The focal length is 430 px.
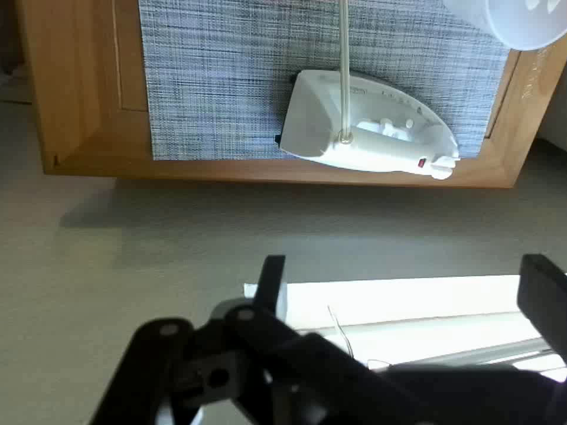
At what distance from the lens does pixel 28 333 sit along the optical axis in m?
0.466

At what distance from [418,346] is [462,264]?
0.152 meters

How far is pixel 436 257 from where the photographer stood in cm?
61.4

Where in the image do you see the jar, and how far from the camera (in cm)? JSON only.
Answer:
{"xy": [527, 26], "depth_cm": 44.2}

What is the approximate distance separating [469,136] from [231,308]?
1.865ft

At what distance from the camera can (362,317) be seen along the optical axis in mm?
559

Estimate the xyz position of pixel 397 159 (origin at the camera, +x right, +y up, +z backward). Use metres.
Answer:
(0.119, 0.056, -0.441)

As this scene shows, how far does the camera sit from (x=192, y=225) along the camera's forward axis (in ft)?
2.021

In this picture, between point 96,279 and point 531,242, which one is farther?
point 531,242

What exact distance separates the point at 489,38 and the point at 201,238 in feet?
1.493

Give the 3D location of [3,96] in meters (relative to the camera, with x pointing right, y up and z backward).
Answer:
(-0.517, 0.215, -0.858)

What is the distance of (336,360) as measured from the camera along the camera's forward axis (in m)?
0.089

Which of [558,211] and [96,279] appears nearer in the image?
[96,279]

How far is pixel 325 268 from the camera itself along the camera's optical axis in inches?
22.74

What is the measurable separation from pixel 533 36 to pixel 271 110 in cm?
29.4

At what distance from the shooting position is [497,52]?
21.24 inches

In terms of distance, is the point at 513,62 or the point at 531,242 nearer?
the point at 513,62

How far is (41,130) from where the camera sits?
1.665 ft
